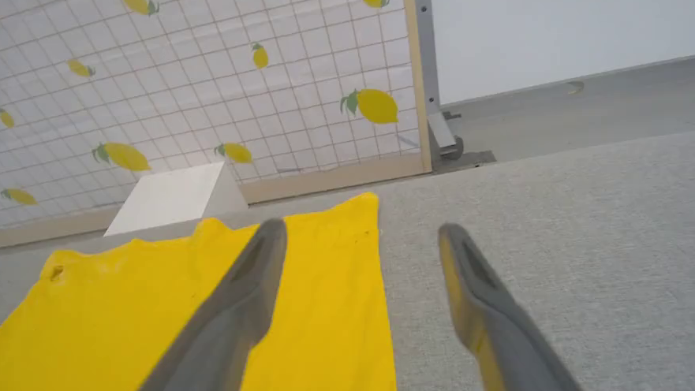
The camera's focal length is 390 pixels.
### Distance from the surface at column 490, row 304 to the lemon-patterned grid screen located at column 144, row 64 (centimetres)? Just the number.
86.3

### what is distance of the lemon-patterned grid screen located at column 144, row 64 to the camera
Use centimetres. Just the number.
77.1

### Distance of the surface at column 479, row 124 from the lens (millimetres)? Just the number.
1048

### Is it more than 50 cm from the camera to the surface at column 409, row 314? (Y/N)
N

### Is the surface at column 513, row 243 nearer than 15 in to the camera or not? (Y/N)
Y

